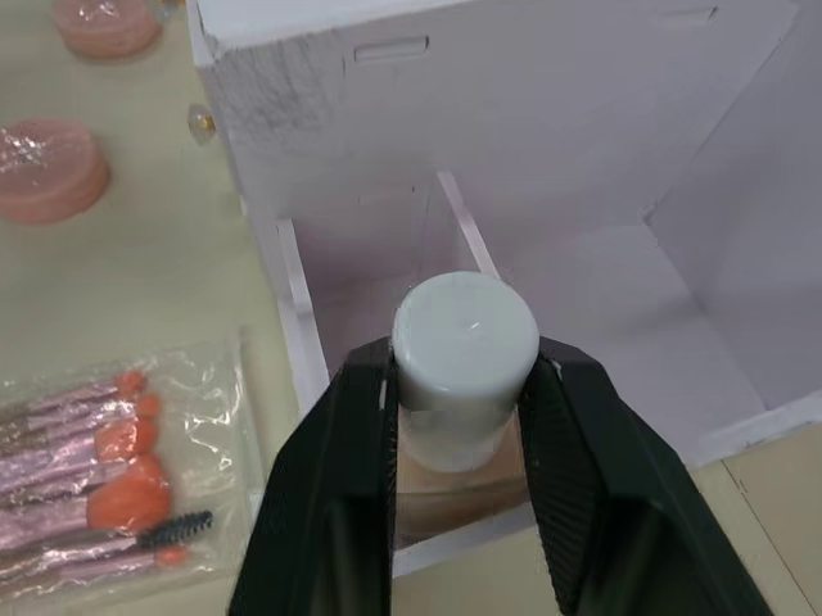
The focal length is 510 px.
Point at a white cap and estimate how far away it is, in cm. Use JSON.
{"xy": [466, 334], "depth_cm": 8.6}
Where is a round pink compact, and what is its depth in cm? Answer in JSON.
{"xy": [98, 28], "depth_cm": 29.3}
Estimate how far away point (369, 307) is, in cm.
21.6
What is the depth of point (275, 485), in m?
0.063
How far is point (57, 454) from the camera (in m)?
0.179
